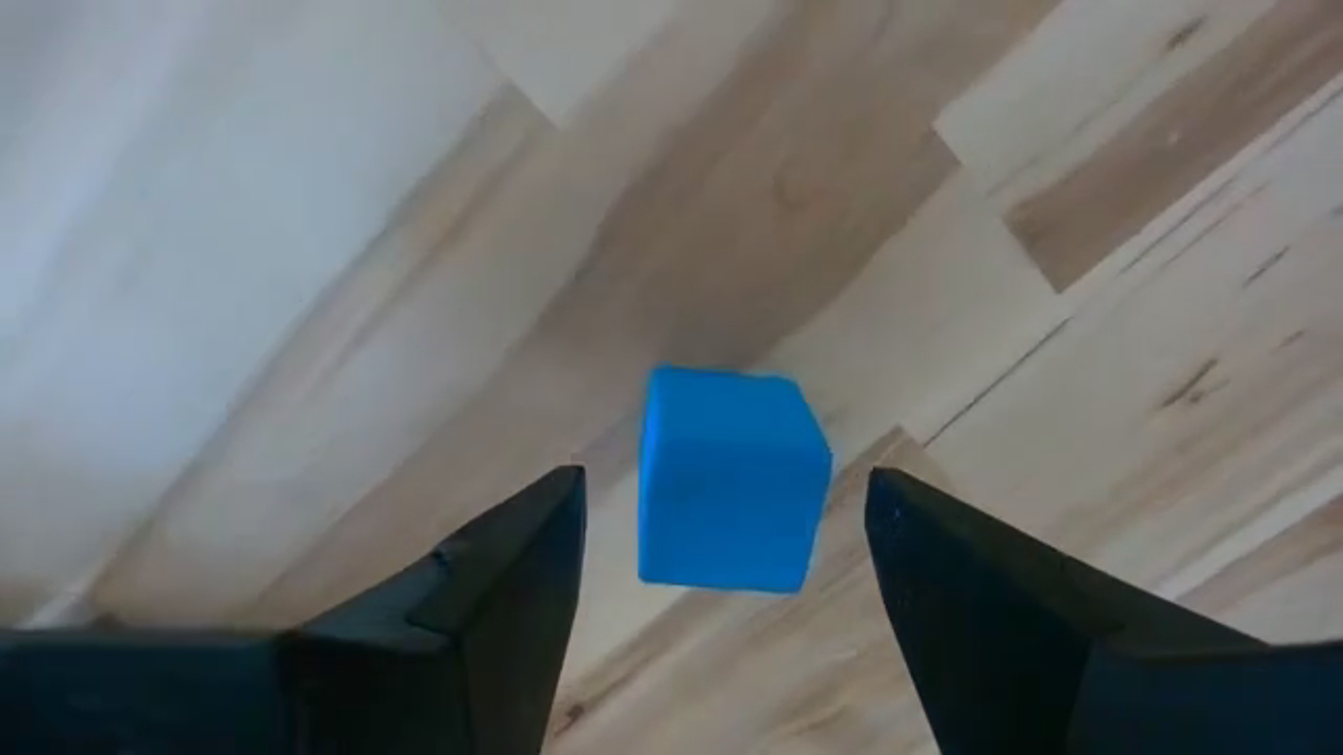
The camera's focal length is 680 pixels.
(1) Guess how far the blue block at 735,454 is from the lens.
Solution: 113 millimetres
(2) Can you estimate how wide the blue block at 735,454 actually is?
Solution: 31 millimetres
